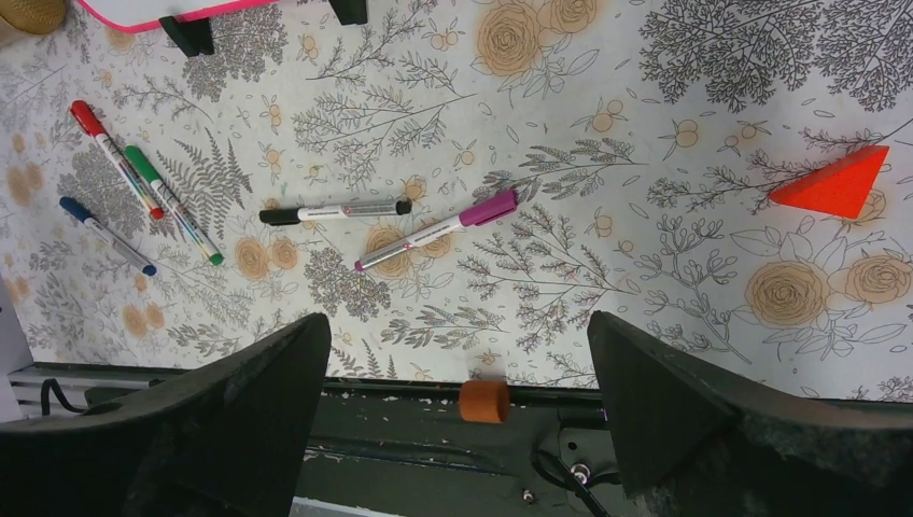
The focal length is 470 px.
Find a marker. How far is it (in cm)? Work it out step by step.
Position in the image: (81, 112)
Edges: (74, 103), (159, 218)
Size in pixels = sqrt((159 - 74)**2 + (218 - 103)**2) = 143 px
Physical size ~ 14.1 cm
Depth = focal length * physical size / size in pixels = 470 * 14.1 / 143 = 46.3 cm
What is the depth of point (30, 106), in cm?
49.5
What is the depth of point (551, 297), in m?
0.317
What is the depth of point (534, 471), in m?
0.352
